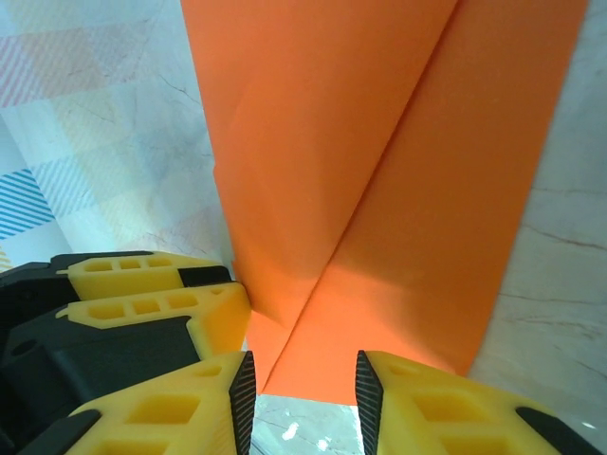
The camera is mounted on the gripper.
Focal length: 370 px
Q1. does the camera sit more than 20 centimetres from point (451, 298)
Return a boolean.
A1. False

Q2. Compare point (121, 169) with point (541, 332): which one is closer to the camera?
A2. Point (541, 332)

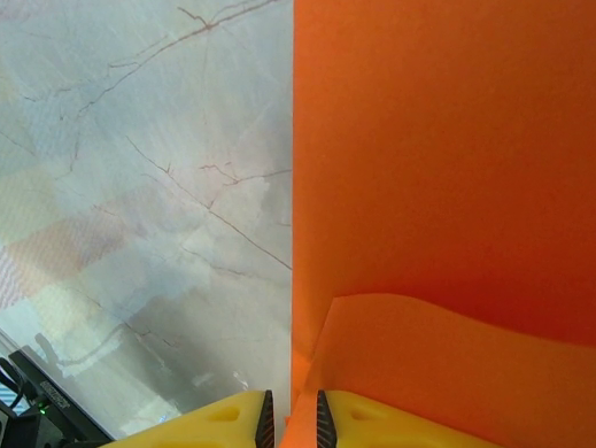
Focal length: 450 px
Q3. does the camera sit more than 60 centimetres from point (124, 412)
Return a boolean.
A3. False

Q4. Compare point (525, 117) with point (55, 69): which one is closer to the camera?
A4. Point (525, 117)

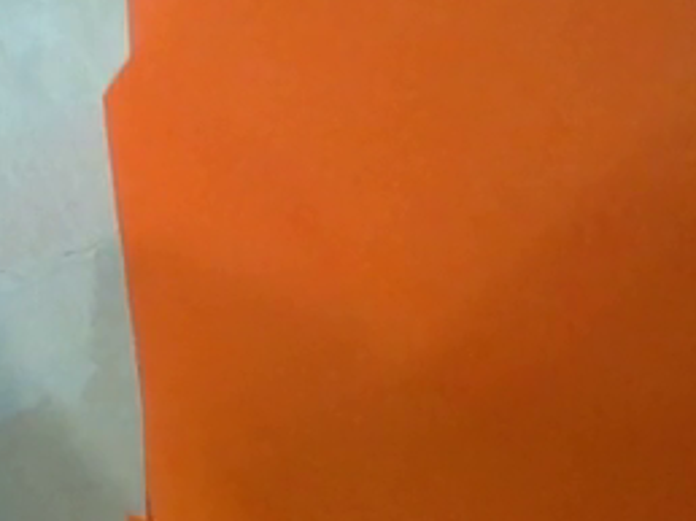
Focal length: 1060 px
Q5. does the camera sit more than 4.2 centimetres from point (184, 363)
Return a boolean.
A5. True

